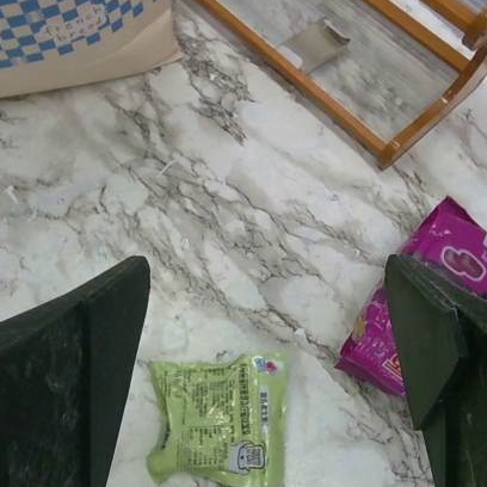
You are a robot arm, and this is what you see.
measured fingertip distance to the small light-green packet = 229 mm
